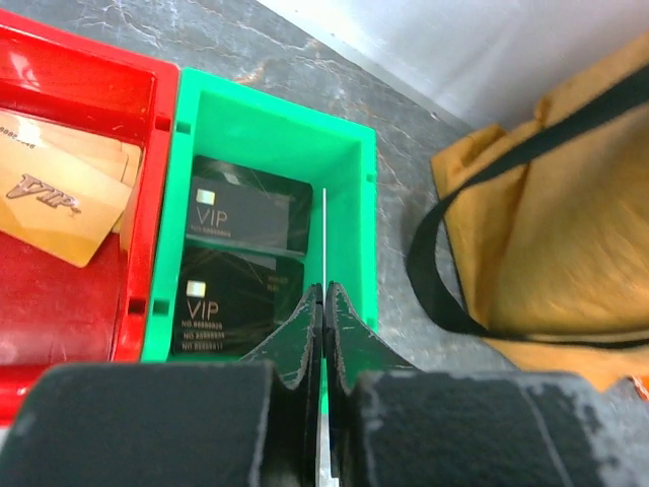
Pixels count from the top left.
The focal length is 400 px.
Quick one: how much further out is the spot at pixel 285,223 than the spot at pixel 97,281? Approx. 58 millimeters.
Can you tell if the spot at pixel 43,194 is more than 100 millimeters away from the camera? Yes.
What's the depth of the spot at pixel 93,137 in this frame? Approx. 235 millimeters.
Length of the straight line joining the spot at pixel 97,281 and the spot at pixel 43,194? Approx. 56 millimeters.
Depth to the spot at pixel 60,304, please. Approx. 219 millimeters.
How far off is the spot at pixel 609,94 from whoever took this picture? Approx. 188 millimeters.
